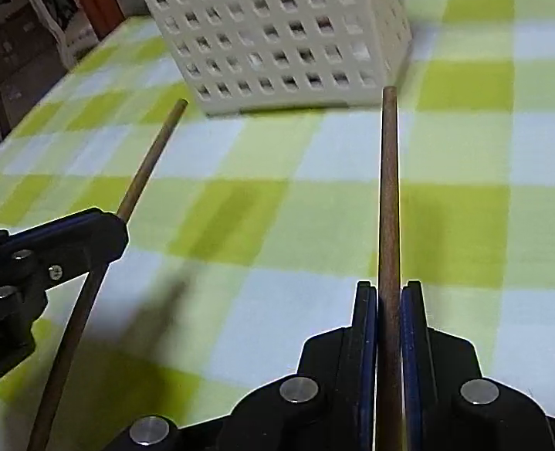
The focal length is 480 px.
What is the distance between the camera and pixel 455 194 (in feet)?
0.682

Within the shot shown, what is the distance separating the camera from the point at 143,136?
354mm

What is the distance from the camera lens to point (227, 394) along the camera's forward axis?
0.184 m

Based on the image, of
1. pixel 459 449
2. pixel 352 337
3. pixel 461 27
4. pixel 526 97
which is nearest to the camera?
pixel 459 449

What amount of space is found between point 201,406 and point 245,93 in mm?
198

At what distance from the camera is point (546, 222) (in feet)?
0.586

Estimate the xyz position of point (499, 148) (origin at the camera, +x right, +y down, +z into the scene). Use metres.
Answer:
(0.110, -0.038, 0.217)

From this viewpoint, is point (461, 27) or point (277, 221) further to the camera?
point (461, 27)

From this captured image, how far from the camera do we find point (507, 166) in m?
0.208

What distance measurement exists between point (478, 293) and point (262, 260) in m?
0.099

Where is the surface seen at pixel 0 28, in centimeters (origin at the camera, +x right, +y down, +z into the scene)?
(-340.2, -212.5, 458.0)

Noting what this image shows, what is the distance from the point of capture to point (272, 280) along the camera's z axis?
215 mm

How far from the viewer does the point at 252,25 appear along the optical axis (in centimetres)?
25.8

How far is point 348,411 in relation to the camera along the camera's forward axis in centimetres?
7.9

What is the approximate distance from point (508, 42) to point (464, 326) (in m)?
0.215

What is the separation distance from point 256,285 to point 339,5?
5.75 inches

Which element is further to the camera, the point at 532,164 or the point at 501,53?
the point at 501,53

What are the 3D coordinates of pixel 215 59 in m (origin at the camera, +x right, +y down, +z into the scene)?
(-0.042, -0.103, 0.289)

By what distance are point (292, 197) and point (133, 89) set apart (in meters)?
0.259

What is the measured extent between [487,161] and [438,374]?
6.31 inches

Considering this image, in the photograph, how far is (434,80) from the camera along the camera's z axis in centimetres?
27.4

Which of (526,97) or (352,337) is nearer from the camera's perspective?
(352,337)

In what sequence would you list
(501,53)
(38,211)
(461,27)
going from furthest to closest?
(38,211) > (461,27) > (501,53)
